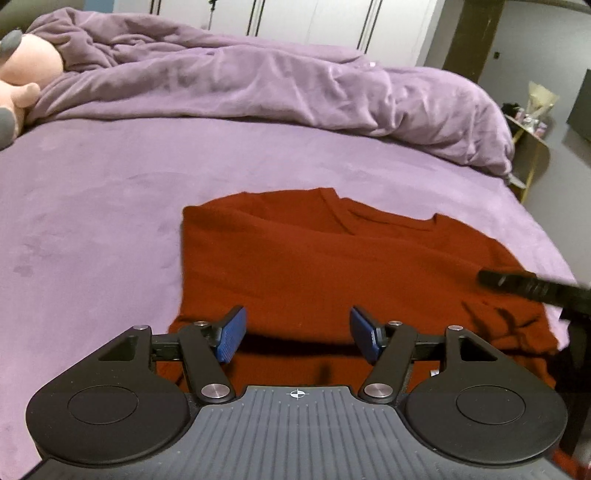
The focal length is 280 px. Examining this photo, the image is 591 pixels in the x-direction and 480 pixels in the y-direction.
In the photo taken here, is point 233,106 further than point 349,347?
Yes

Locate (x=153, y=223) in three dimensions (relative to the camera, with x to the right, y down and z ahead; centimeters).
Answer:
(-15.6, -2.2, 27.3)

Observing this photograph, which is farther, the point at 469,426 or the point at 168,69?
the point at 168,69

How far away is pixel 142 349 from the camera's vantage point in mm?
74

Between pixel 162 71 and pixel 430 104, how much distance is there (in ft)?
2.06

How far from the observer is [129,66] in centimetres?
45.3

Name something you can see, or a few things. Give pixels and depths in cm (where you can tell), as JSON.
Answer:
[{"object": "rust-red knitted sweater", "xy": [332, 251], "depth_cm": 26.3}, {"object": "pink plush toy", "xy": [22, 74]}, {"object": "rumpled purple duvet", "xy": [296, 85], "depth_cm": 54.4}]

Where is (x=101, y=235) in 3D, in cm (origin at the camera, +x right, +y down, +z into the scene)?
(-20.8, -0.9, 24.2)

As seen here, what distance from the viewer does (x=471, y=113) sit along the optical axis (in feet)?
1.81

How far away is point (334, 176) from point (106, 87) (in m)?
0.55

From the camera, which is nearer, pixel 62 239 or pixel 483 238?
pixel 62 239

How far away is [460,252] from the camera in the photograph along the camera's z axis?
1.063 ft

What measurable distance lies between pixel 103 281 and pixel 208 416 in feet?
0.72

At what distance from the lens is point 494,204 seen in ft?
1.63

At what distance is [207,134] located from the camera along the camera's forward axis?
451 millimetres

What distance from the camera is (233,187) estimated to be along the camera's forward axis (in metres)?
0.35

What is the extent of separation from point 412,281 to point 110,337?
273 mm

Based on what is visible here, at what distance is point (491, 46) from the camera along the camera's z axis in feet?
6.10
